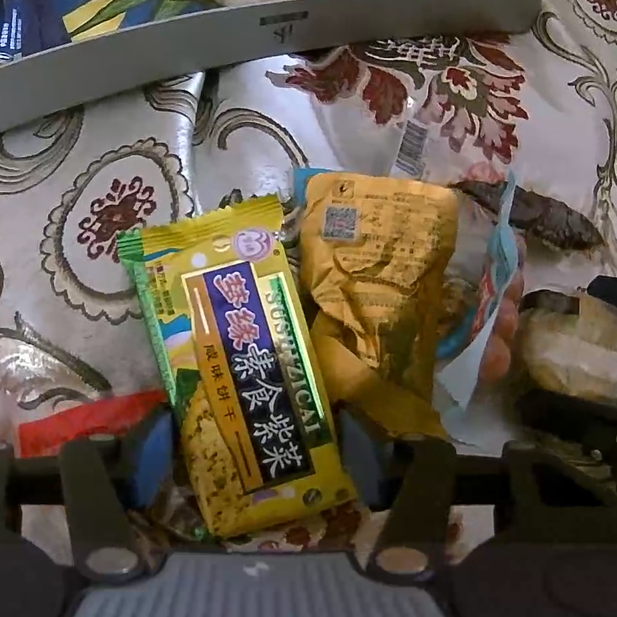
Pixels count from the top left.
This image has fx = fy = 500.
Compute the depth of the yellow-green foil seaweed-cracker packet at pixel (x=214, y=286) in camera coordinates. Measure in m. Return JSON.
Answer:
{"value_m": 0.16}
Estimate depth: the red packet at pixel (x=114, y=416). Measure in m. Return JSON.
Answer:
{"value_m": 0.16}
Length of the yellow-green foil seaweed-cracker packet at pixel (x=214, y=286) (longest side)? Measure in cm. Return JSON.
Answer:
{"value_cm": 10}
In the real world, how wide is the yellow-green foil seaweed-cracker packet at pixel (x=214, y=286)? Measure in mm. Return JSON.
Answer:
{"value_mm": 47}
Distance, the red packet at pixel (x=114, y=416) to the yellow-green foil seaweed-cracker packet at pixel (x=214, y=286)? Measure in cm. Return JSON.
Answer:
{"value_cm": 6}
